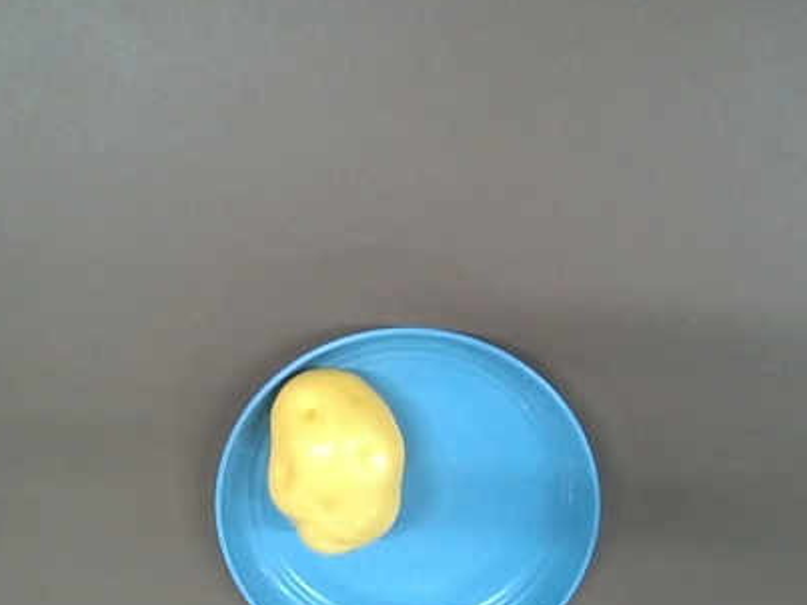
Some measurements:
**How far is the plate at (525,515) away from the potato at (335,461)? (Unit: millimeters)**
Around 118 mm.

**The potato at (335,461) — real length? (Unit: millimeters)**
Around 91 mm.

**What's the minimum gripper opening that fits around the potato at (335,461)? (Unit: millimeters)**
Around 65 mm.

